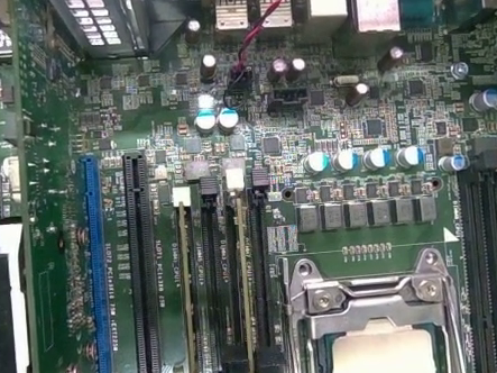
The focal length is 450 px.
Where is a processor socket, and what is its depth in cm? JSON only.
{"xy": [377, 358], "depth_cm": 18.2}
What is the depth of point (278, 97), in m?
0.182
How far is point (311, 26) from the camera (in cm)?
17.5
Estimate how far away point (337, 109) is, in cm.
19.3
